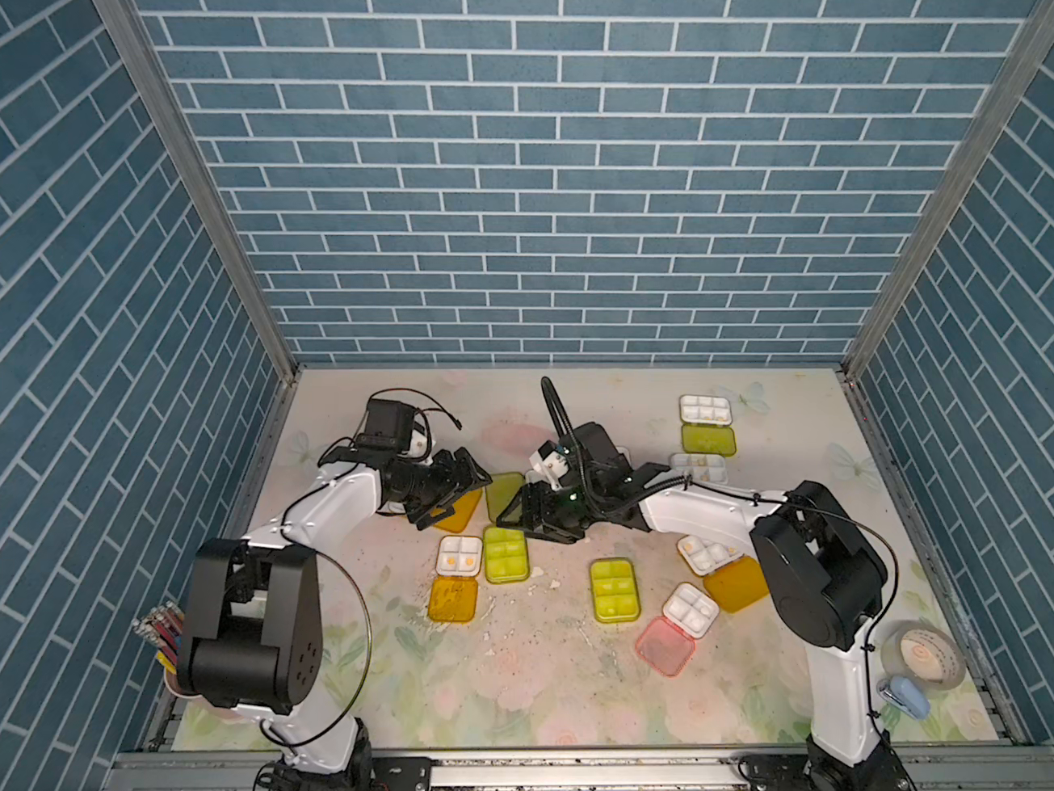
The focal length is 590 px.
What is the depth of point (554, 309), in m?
1.160
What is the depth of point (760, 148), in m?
0.919
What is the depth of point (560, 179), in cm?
95.8
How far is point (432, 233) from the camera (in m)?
1.033
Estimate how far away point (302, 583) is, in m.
0.468
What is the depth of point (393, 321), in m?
1.189
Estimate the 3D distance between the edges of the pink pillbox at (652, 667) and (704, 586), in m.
0.145
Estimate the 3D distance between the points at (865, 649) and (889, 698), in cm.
34.9
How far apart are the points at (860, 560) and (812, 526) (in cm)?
5.1
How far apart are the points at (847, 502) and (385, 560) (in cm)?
79.6
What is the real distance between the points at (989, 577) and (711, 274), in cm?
65.6
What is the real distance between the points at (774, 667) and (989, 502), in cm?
41.3
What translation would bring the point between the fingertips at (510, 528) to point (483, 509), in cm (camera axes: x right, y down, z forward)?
-5.3, -1.3, 10.1
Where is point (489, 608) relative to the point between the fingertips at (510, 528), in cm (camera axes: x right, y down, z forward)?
-3.3, 12.2, -0.6
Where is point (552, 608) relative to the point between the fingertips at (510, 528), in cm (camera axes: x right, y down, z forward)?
6.5, 12.4, -0.1
